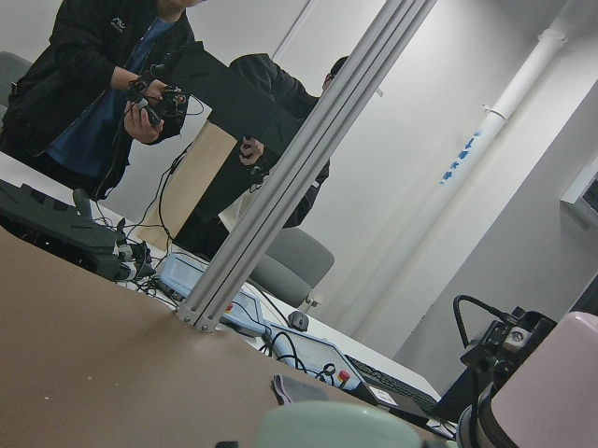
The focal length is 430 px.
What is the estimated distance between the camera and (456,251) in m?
2.447

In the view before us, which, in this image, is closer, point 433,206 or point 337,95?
point 337,95

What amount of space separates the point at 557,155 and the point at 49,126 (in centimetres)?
239.8

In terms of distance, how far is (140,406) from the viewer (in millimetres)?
478

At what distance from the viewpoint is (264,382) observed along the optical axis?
703 millimetres

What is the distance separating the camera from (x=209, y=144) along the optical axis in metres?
1.232

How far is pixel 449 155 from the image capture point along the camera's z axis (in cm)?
287.6

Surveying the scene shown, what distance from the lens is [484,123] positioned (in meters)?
2.538

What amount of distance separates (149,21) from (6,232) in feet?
3.514

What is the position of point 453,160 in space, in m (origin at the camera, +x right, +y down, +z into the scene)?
(1.024, -0.443, 2.890)

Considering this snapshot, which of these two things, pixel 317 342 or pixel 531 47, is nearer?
pixel 317 342

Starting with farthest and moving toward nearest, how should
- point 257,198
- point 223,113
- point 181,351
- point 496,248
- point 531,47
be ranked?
1. point 531,47
2. point 496,248
3. point 223,113
4. point 257,198
5. point 181,351

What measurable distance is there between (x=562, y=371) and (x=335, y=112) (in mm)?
478

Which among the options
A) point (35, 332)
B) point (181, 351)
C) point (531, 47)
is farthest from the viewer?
point (531, 47)

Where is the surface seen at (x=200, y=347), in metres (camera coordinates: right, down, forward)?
(-0.154, 0.188, 0.674)

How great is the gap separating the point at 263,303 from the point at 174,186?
1.516 feet

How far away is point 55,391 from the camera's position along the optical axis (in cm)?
42.4

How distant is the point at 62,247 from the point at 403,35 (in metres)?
0.649

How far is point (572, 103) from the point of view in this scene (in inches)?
90.56

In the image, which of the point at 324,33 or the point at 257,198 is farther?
the point at 324,33

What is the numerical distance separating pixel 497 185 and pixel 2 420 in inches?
99.04

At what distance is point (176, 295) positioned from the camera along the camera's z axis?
1038 millimetres

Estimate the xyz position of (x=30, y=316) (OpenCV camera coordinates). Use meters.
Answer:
(-0.311, 0.105, 0.501)
